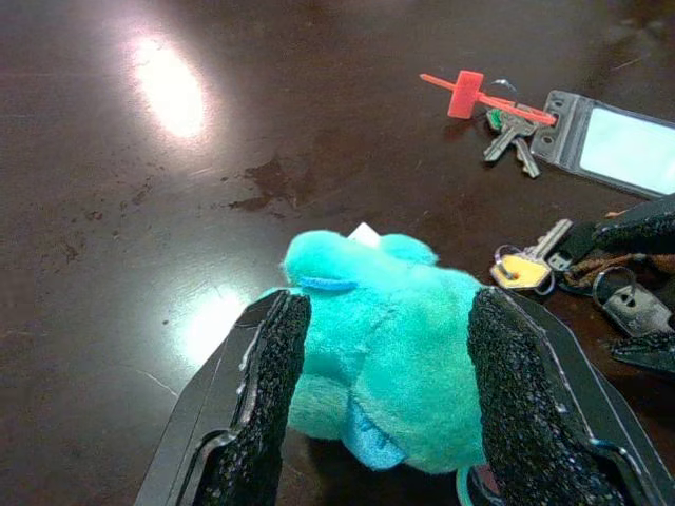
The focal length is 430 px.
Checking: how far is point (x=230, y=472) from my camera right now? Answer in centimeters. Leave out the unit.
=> 6.3
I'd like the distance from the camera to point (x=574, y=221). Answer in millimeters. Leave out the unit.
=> 200
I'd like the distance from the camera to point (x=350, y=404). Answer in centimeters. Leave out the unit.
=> 12.6
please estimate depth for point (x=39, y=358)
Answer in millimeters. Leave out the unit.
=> 161
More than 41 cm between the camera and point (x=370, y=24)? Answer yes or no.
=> No.
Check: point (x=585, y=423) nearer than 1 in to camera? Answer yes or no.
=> No.
